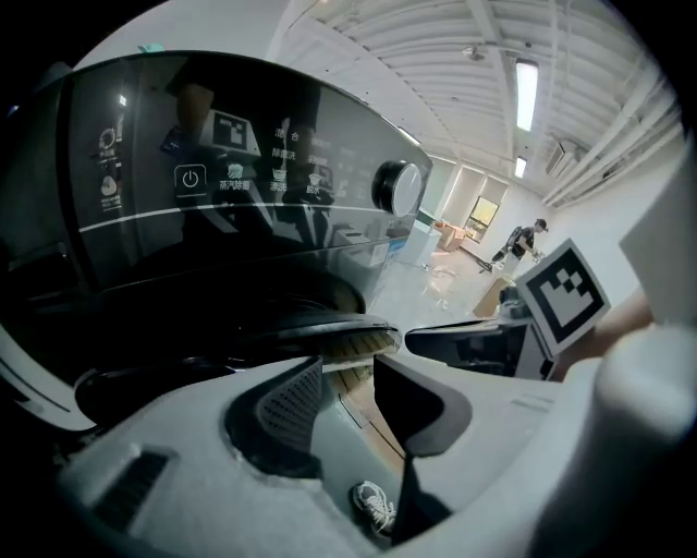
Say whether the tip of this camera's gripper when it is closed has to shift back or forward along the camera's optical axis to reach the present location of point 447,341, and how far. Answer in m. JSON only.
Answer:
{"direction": "forward", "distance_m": 0.027}

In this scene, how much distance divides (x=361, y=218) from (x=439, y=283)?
8.814 feet

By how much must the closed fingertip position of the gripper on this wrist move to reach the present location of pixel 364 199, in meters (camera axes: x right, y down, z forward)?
(0.008, -0.131, 0.049)

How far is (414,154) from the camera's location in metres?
0.172

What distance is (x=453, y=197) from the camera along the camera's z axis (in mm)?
4421

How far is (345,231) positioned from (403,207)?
3.22 inches

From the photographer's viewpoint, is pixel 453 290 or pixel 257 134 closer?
pixel 257 134

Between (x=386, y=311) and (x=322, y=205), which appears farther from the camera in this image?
(x=386, y=311)

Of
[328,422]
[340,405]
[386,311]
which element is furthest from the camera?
[386,311]

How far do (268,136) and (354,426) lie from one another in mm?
858

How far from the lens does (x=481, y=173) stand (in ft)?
12.290

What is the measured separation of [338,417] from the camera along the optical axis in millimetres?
559

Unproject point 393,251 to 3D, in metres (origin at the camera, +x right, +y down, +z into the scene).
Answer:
(0.078, -0.041, 0.275)

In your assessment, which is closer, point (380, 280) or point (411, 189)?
point (411, 189)

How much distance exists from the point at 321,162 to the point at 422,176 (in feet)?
0.578

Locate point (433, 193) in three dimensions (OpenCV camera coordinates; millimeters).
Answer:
(2788, -2674, 4689)

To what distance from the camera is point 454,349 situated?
13.0 cm

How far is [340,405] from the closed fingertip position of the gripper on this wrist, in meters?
0.711

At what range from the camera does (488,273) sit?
12.140 feet

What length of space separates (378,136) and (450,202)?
19.244ft

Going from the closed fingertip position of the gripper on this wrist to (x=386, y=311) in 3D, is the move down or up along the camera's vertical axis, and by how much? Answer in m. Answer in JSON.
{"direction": "down", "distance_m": 0.315}

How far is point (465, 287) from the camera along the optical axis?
261.4 centimetres

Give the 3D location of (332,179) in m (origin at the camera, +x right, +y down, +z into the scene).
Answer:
(-0.013, -0.079, 0.123)

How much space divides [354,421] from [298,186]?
0.820m

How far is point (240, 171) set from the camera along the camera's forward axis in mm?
78

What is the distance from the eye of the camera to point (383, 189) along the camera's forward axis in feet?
0.539

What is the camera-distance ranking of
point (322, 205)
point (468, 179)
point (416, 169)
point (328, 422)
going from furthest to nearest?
point (468, 179), point (328, 422), point (416, 169), point (322, 205)
